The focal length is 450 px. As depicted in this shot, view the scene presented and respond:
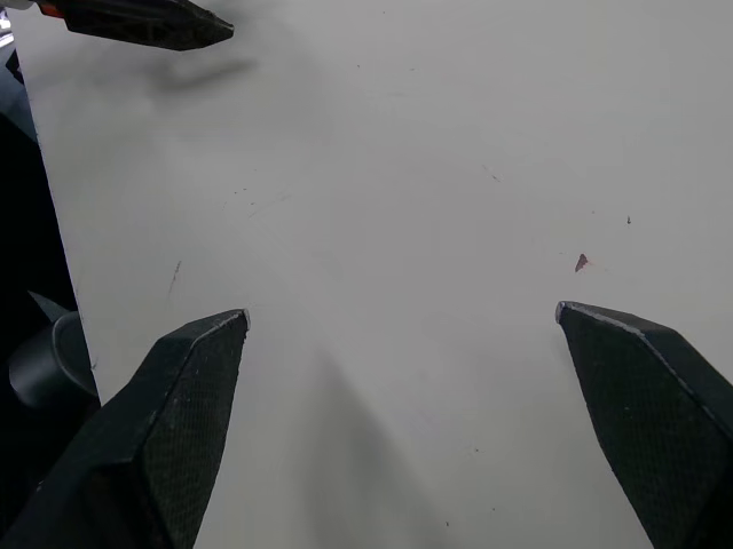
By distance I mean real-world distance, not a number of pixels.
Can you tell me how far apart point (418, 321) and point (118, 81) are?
247 mm

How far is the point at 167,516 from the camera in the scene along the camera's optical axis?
0.062 metres

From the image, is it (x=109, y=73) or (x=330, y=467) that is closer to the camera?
(x=330, y=467)

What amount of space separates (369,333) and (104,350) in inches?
4.16

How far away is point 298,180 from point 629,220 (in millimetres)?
129

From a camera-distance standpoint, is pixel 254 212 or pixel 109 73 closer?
pixel 254 212

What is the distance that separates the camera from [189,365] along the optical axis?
7.0 centimetres

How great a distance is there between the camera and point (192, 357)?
0.071 metres

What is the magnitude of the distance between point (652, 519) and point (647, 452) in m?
0.010

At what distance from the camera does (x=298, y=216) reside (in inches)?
7.32

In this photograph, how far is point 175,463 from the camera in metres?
0.065

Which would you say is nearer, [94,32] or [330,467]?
[330,467]

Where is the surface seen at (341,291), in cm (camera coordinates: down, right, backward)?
(0.6, -0.9, -16.2)

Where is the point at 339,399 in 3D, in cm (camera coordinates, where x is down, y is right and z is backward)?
(4.0, -0.9, -14.3)

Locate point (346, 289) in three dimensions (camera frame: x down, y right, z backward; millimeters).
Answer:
(6, -8, -162)

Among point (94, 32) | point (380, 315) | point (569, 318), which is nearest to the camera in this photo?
point (569, 318)

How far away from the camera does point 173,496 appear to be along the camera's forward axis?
2.51 inches

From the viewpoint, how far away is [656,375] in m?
0.069

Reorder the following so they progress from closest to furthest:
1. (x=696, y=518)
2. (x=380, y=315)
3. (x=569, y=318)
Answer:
1. (x=696, y=518)
2. (x=569, y=318)
3. (x=380, y=315)

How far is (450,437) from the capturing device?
0.425 feet

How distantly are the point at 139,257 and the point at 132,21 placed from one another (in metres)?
0.134

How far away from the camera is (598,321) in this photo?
0.088m

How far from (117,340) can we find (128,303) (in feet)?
0.052
